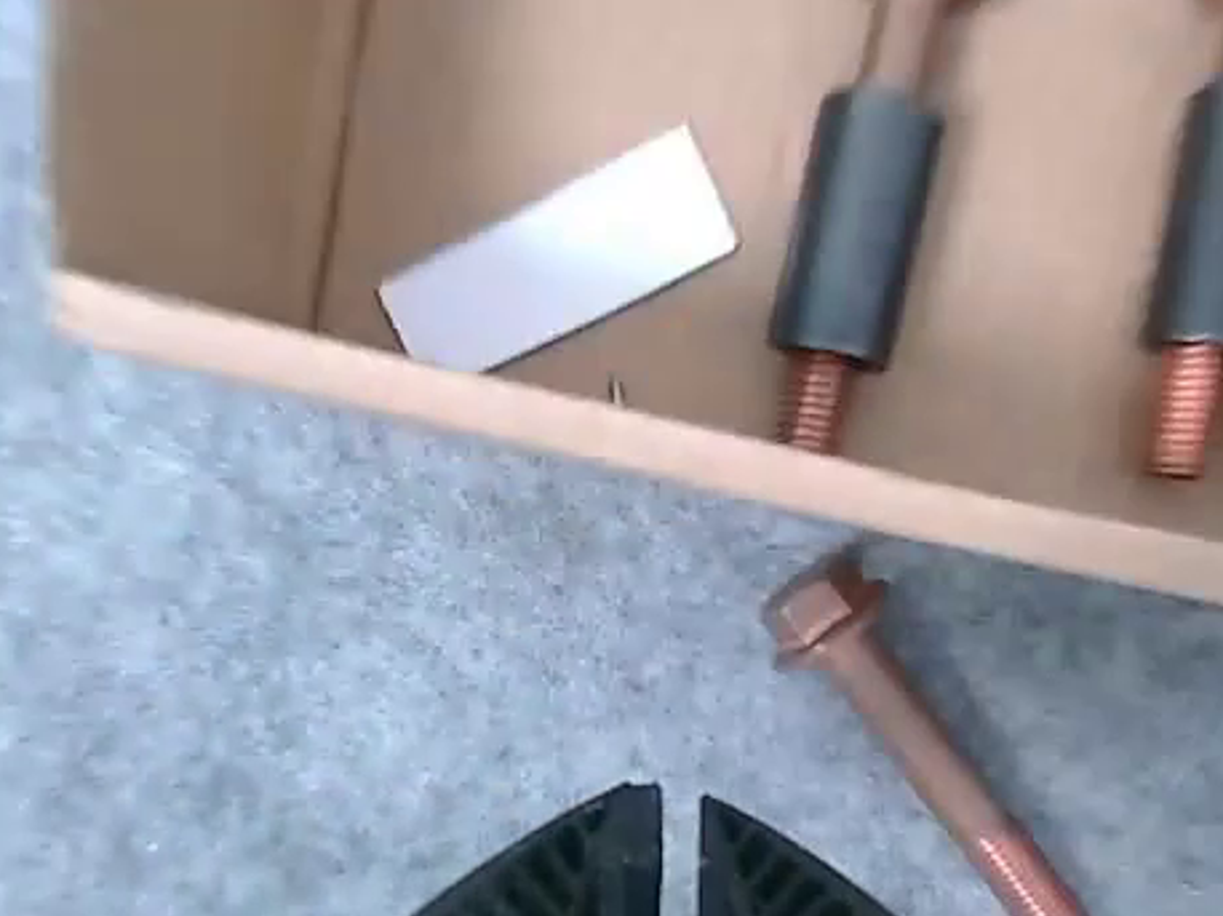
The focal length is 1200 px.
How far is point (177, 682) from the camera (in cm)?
18.4
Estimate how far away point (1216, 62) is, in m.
0.174
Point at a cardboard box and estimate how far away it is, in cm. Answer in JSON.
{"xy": [268, 145], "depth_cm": 15.4}
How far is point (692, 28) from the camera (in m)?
0.172
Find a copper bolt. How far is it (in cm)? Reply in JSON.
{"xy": [821, 615], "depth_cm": 17.1}
